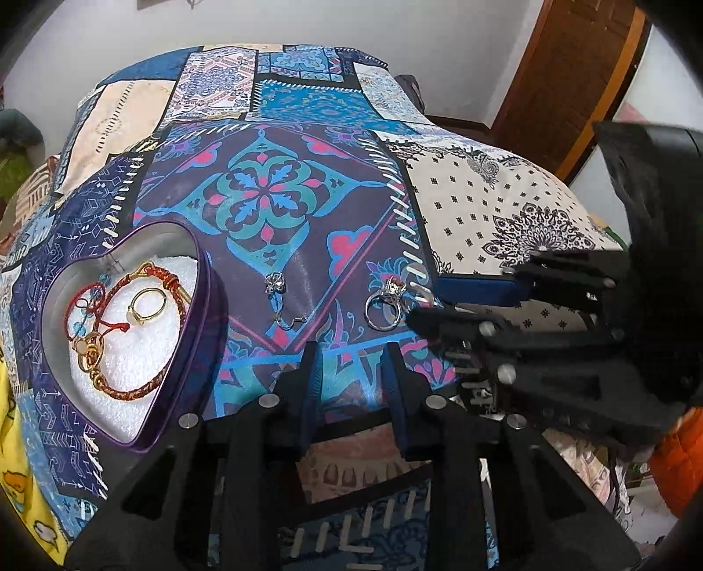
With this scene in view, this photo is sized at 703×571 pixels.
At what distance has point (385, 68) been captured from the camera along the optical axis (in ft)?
1.76

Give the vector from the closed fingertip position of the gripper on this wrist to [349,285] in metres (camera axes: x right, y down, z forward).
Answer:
(-0.002, -0.033, 0.016)

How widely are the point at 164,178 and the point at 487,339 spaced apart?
0.21 m

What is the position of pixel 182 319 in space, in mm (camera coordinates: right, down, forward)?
(-67, 14, 91)

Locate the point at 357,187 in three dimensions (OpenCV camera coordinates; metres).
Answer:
(0.003, -0.062, 0.170)

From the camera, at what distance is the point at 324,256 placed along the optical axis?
14.8cm

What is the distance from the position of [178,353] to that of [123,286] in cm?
5.4

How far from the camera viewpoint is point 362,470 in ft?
0.31

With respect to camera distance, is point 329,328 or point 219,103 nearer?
point 329,328

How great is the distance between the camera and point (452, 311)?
12.3cm

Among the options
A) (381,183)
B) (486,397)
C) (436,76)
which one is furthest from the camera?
(436,76)

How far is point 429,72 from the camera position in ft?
4.02

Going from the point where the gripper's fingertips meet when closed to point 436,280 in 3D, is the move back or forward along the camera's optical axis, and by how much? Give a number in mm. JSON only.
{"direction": "forward", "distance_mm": 24}

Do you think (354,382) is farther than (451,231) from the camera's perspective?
No

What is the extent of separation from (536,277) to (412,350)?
3.11 inches

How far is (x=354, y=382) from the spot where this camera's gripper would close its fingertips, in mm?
16

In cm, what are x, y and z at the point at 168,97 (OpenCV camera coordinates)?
(-34.5, -34.7, 32.5)

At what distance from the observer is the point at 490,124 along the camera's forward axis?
5.469 ft

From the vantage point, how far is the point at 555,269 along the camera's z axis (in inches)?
4.99

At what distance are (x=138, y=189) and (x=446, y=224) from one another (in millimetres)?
229

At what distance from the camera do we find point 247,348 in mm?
113

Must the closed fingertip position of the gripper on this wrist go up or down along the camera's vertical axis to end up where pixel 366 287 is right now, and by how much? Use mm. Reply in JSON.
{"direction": "up", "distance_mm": 32}

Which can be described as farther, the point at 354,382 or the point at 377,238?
the point at 377,238

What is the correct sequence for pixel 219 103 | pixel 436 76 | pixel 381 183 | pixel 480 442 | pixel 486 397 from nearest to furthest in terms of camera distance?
pixel 480 442 → pixel 486 397 → pixel 381 183 → pixel 219 103 → pixel 436 76

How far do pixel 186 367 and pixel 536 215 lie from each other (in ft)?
0.88

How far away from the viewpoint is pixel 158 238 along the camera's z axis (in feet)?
0.34

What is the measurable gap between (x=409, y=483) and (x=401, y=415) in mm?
50
